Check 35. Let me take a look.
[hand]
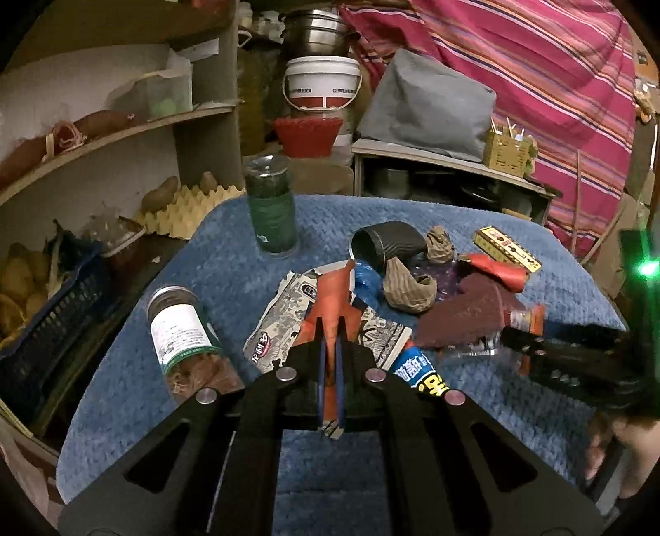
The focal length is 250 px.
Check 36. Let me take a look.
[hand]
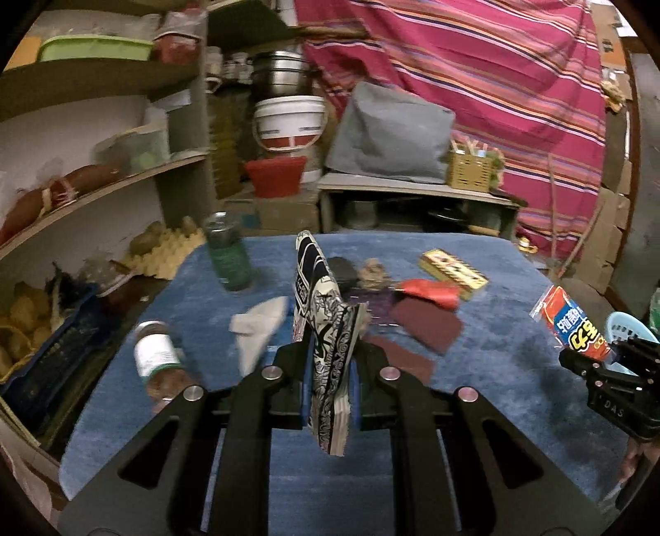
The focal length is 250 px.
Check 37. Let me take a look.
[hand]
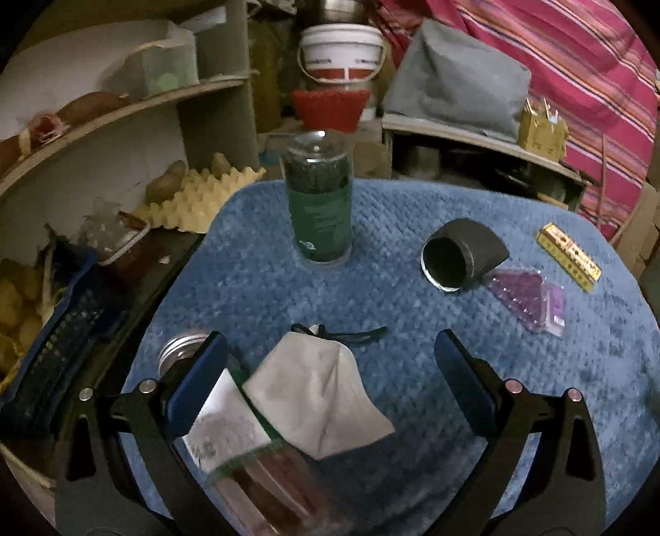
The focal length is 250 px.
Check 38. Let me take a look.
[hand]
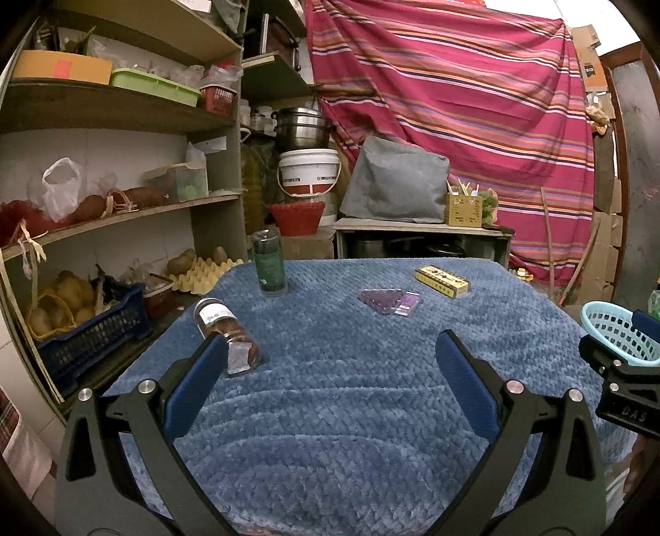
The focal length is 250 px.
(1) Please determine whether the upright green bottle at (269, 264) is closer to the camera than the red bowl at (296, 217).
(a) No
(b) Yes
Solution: b
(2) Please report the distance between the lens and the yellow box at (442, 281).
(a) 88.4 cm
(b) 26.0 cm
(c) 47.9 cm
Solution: c
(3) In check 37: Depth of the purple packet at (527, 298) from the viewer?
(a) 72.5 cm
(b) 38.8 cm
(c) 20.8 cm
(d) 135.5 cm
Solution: c
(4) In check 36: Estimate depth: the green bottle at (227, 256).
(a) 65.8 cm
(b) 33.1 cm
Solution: b
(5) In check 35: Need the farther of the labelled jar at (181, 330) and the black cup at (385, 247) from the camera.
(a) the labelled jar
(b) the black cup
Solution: b
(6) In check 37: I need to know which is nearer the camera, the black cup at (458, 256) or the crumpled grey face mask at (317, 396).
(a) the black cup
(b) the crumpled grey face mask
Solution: b
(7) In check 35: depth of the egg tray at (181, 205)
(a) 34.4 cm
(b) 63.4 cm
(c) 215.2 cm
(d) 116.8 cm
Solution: b
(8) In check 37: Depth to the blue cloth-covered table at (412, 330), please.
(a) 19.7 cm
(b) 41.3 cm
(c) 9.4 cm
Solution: a
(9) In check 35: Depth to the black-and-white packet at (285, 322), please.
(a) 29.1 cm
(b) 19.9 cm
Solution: b
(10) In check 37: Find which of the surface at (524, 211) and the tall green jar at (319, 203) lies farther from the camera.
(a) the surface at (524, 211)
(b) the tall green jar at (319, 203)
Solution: a
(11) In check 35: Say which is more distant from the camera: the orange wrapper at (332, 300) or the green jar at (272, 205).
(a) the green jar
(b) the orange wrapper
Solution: a
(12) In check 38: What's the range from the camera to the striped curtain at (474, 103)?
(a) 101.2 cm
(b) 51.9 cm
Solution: a
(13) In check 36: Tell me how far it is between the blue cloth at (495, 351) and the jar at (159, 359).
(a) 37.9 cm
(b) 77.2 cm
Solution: a
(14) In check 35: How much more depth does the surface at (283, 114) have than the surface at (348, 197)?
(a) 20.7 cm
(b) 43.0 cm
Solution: b
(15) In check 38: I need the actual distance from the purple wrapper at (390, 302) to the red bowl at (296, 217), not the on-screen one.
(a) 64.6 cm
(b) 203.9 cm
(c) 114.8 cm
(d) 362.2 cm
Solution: a
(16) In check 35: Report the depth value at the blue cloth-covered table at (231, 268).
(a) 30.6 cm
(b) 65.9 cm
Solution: a
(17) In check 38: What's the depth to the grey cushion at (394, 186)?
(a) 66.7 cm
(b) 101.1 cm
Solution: b
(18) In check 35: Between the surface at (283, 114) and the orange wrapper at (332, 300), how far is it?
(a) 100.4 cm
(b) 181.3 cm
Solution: a
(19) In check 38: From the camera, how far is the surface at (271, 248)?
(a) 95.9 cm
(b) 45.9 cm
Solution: b
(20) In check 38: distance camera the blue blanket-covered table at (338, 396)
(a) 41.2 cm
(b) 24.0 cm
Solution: b
